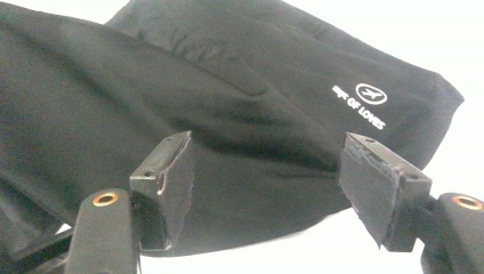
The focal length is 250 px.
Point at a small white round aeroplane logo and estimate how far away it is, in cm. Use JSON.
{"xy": [372, 95], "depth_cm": 20.2}
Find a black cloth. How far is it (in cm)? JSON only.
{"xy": [227, 70], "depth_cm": 22.0}
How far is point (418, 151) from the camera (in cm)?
17.6
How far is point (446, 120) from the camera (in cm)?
18.6
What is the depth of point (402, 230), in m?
0.068
